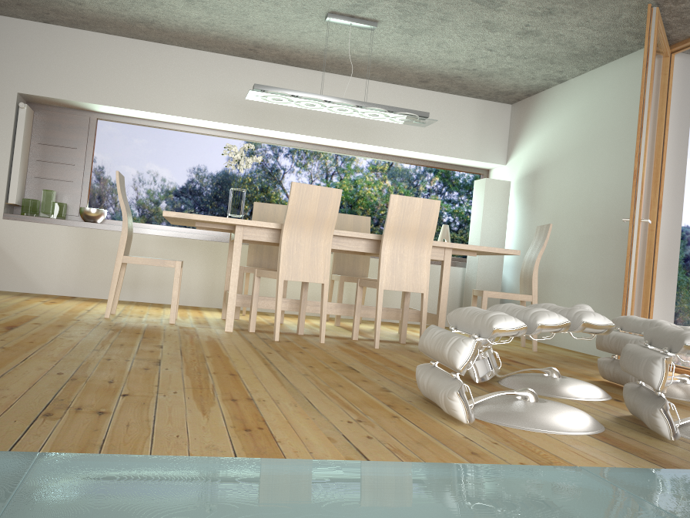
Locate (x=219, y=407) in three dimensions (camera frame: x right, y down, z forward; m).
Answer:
(-0.41, 0.49, 2.27)

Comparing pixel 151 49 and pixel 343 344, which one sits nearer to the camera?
pixel 343 344

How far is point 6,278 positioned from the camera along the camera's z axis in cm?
613

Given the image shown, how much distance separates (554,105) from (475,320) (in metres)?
4.57

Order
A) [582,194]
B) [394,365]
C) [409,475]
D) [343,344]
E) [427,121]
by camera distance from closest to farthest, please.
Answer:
1. [409,475]
2. [394,365]
3. [343,344]
4. [427,121]
5. [582,194]

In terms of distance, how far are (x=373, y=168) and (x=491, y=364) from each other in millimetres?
4213

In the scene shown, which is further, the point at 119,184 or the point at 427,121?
the point at 427,121

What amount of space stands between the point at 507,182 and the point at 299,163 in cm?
217

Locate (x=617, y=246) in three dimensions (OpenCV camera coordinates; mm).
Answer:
(2157, -101, 5396)

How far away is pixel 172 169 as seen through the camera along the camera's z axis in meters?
6.90

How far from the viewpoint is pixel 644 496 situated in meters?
1.73

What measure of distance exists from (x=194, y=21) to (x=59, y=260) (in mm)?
2469

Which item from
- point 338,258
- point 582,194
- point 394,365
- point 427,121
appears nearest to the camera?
point 394,365

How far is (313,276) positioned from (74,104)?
3.41 meters

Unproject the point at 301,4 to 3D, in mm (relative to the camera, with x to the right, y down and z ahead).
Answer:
(-328, -1920, 5115)

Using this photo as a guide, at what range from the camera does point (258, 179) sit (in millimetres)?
7114

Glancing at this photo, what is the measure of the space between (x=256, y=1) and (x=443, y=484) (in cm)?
439

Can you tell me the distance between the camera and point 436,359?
2647 mm

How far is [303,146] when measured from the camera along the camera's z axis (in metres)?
7.20

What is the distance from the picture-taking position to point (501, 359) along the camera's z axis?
457 cm

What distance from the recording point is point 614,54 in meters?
5.51

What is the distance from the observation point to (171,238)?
6.48 metres

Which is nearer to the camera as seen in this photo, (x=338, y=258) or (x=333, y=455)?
(x=333, y=455)
